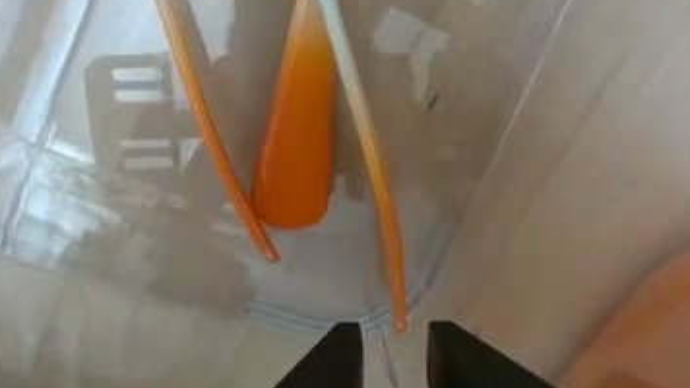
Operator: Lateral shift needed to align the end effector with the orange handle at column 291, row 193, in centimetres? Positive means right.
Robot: -2.0
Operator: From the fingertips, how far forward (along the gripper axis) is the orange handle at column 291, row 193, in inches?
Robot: 1.6
